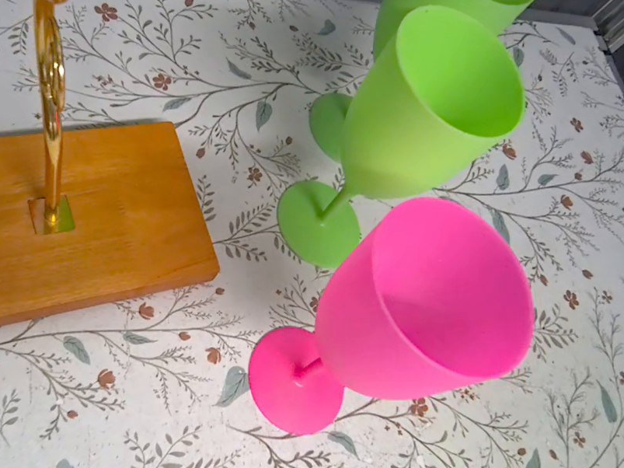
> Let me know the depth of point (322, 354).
About 0.284 m.
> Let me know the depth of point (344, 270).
About 0.264 m.
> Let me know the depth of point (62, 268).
About 0.314 m.
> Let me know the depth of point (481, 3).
About 0.370 m.
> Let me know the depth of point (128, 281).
About 0.332 m.
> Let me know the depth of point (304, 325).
About 0.404 m.
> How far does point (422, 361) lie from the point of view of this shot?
About 0.230 m.
